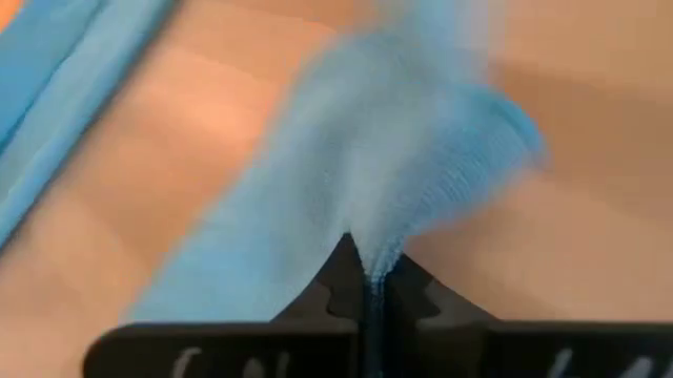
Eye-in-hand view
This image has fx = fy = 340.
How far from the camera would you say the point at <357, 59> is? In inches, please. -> 7.6 in
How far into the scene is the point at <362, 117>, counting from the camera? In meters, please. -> 0.173 m
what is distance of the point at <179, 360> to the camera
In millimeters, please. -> 34 mm
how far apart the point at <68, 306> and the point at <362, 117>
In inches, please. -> 9.3 in
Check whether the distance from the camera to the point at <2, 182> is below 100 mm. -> no
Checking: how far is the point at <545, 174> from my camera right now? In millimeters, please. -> 141 mm
